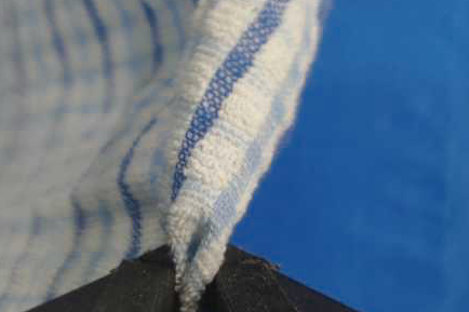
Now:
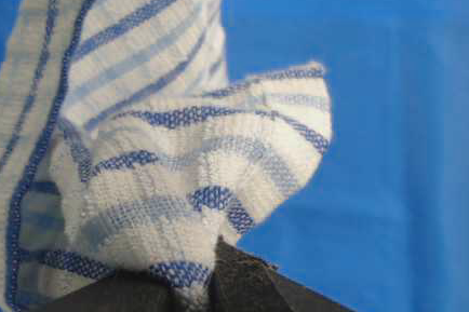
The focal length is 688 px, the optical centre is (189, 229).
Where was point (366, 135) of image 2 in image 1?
out of view
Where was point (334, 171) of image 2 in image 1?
out of view
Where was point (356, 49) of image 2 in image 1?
out of view
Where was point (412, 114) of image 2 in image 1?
out of view
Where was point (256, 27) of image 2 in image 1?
out of view
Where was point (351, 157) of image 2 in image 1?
out of view
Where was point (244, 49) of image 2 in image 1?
out of view
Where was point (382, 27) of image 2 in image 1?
out of view
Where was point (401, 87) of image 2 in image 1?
out of view
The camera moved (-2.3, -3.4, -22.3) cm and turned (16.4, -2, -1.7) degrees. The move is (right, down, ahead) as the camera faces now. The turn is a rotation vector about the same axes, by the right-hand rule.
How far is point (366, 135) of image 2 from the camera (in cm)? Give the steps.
Match in image 1: out of view, so can't triangulate
Estimated depth ~ 60.2 cm
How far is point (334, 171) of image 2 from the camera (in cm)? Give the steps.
Match in image 1: out of view, so can't triangulate
Estimated depth ~ 58.8 cm
